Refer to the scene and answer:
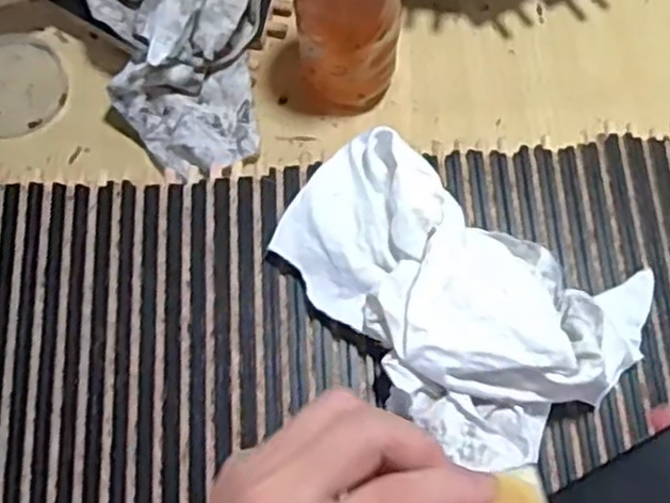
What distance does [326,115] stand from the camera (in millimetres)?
589

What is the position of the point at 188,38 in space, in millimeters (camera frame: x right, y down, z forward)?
(-100, -144, 535)

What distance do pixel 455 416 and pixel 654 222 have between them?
0.189 meters

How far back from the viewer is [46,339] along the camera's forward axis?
483 mm

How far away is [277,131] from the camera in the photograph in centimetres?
58.2

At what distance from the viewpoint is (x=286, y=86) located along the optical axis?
596 mm

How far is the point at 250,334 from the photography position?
48.4 cm

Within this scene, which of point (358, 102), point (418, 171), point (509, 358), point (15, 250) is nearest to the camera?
point (509, 358)

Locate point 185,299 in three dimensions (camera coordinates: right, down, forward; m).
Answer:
(-0.093, 0.030, 0.492)

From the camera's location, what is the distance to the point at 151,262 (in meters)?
0.498

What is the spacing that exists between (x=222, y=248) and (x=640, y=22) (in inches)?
14.86

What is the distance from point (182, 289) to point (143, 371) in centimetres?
5.5

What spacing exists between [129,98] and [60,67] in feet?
0.274

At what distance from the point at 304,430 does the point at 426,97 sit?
36.6 centimetres

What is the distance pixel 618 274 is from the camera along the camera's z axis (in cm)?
48.1

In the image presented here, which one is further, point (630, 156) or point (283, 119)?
point (283, 119)

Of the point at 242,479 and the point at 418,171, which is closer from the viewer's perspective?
the point at 242,479

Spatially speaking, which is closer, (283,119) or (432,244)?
(432,244)

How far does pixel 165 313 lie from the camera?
487mm

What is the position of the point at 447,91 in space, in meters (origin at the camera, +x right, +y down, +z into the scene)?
(0.087, -0.123, 0.593)

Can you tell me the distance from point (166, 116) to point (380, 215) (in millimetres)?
192

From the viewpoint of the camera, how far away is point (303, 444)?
28.3 cm

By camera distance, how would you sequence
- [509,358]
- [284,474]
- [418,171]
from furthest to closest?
[418,171]
[509,358]
[284,474]
